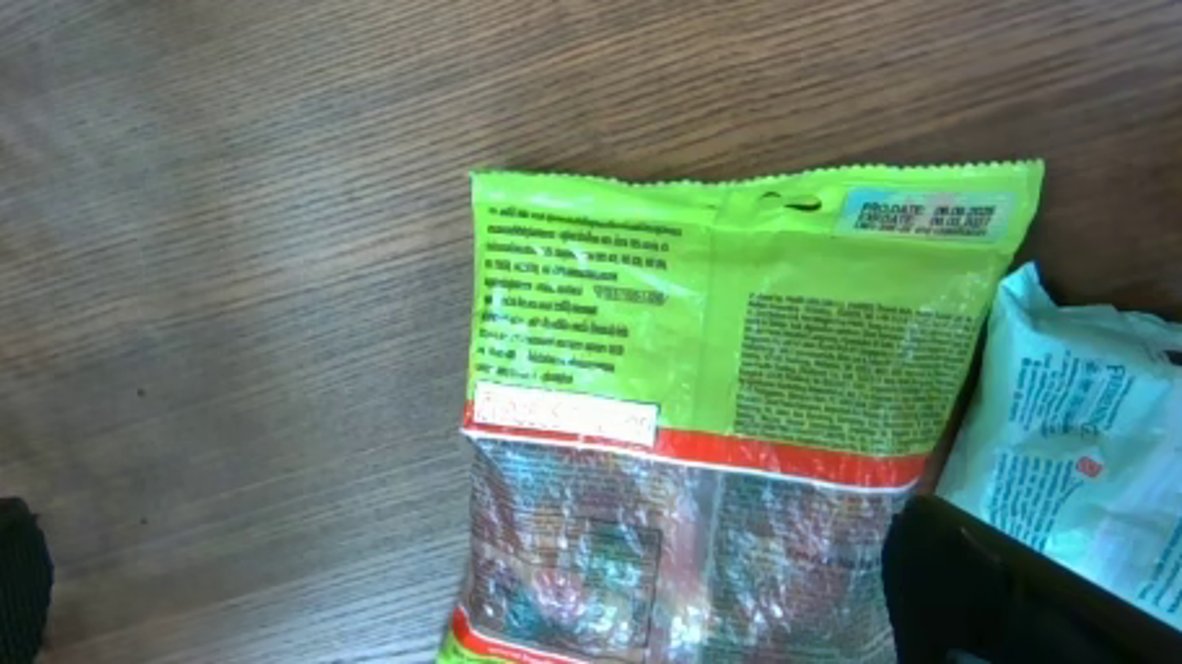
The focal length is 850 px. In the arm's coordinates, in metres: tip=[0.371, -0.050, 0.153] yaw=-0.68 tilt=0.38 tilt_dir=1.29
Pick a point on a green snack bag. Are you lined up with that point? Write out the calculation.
Green snack bag: at (724, 325)
Spot straight below the gripper: (546, 321)
Error right in the picture ≈ 0.047 m
Error up in the picture ≈ 0.001 m
Picture right, in the arm's axes = (cos(yaw), sin(yaw)) = (cos(-0.68), sin(-0.68)) = (0.778, -0.629)
Picture up, in the arm's axes = (-sin(yaw), cos(yaw)) = (0.629, 0.778)
Move = error right × picture right + error up × picture up = 0.047 × (0.778, -0.629) + 0.001 × (0.629, 0.778) = (0.037, -0.029) m
Goal = tip + move = (0.371, -0.050) + (0.037, -0.029) = (0.408, -0.079) m
Distance to move = √(0.037² + (-0.029)²) = 0.047 m
Lined up (within 0.02 m)? 0.047 ≥ 0.02, so no
